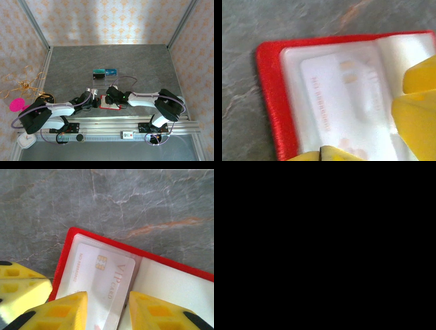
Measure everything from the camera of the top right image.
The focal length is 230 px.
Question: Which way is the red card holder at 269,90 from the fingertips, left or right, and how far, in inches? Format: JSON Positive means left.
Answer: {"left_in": 1.0}

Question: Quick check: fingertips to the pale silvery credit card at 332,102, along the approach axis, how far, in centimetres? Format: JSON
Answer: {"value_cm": 3.0}

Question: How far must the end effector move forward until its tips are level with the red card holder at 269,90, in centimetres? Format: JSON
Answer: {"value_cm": 2.2}

